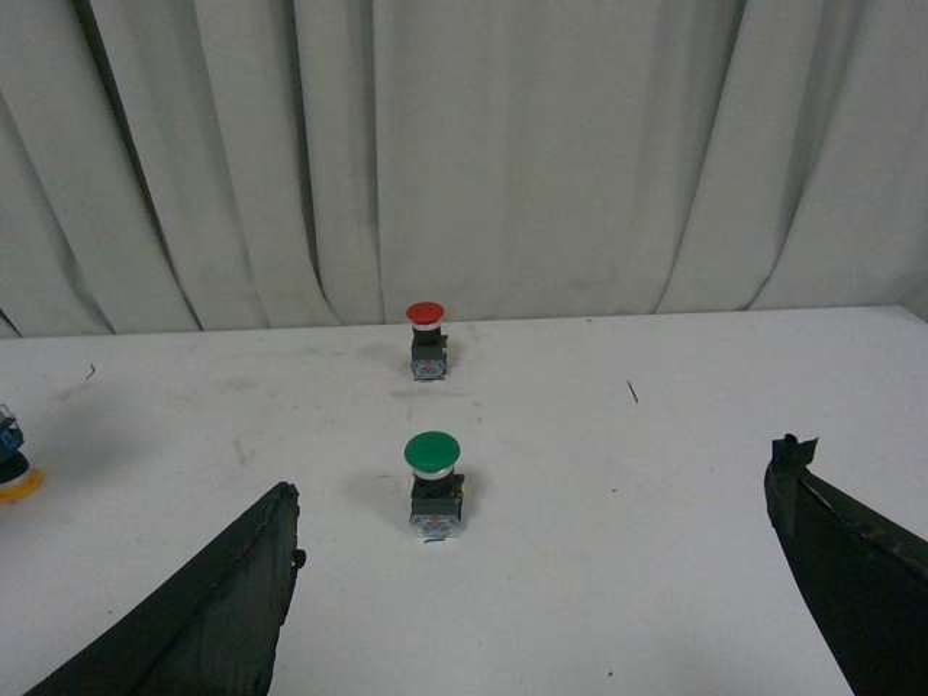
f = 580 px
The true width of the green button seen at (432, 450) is 3.7 centimetres.
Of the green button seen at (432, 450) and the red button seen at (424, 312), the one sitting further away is the red button.
